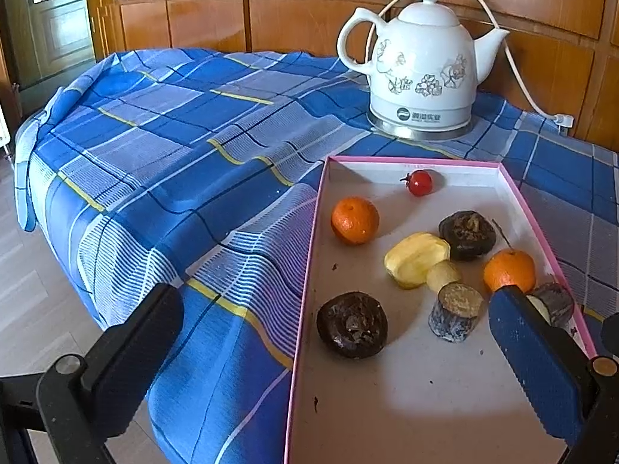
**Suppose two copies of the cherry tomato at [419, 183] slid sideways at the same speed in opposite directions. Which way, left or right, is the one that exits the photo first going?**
right

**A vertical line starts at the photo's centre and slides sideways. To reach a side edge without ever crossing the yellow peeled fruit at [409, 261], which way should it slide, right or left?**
left

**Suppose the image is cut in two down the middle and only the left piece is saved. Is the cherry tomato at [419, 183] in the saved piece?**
no

